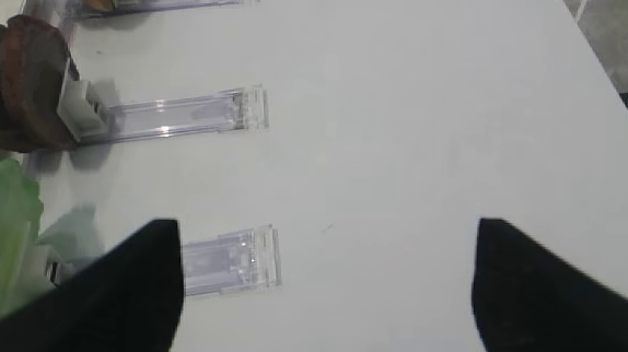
How far do the fingertips need to slide left or right to match up with the bright green ruffled lettuce leaf at 9,206 in centimetres?
Answer:
Left: 17.1 cm.
the depth at the bright green ruffled lettuce leaf at 9,206 in centimetres?
Answer:
29.0 cm.
